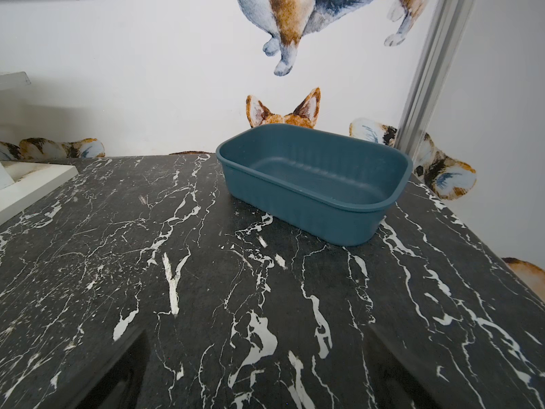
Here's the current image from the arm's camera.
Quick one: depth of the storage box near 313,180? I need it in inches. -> 15.3 in or so.
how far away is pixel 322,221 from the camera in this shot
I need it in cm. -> That's 25.8 cm.
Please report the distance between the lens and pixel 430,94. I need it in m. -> I'd say 0.429 m.
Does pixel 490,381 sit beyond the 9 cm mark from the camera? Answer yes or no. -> Yes.
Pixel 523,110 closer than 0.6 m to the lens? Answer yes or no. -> Yes.
